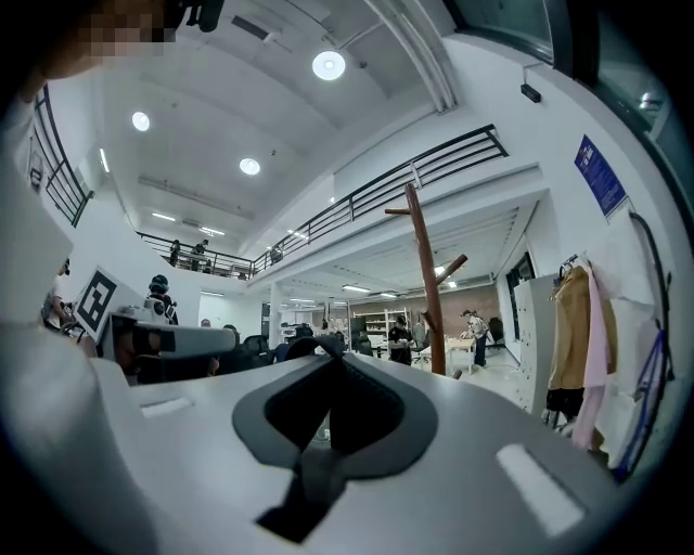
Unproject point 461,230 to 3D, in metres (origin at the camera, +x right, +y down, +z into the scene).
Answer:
(1.970, -0.748, 2.405)

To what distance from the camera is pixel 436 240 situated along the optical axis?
276.1 centimetres

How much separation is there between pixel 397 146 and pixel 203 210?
790.9cm

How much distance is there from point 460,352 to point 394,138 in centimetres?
686.0

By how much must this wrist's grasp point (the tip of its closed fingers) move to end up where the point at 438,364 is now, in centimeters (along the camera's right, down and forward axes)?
(21.8, 15.2, 20.8)

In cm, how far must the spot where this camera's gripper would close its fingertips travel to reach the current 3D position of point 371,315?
654.3

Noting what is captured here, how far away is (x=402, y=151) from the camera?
2.51 m

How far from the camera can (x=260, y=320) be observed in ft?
22.13

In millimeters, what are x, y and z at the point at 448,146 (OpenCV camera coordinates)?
(1567, -1943, 1881)

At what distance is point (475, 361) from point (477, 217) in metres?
4.09

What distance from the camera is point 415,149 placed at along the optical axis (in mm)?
2329

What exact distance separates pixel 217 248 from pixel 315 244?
8.39 metres

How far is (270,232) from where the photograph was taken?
20.780 feet

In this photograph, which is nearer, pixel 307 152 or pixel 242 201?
pixel 307 152

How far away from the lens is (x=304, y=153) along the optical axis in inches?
162.84

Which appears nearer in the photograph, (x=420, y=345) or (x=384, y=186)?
(x=384, y=186)

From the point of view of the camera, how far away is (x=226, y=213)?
238.10 inches

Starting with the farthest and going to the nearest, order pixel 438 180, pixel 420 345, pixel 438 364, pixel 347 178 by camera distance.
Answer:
1. pixel 420 345
2. pixel 347 178
3. pixel 438 180
4. pixel 438 364

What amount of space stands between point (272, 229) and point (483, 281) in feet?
27.36

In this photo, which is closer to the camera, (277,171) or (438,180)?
(438,180)

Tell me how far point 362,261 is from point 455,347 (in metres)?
3.14

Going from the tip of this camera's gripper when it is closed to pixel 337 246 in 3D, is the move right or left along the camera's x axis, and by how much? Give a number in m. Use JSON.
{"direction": "left", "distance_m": 0.129}

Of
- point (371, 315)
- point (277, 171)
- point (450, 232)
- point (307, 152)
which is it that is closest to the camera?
point (450, 232)

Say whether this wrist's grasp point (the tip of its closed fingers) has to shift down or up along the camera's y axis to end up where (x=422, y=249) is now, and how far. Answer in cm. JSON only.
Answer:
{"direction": "up", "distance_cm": 11.5}

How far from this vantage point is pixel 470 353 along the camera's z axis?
323.3 centimetres

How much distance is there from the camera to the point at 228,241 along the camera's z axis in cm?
805.5

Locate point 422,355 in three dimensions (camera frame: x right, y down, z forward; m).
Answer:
(1.727, 1.820, 3.276)
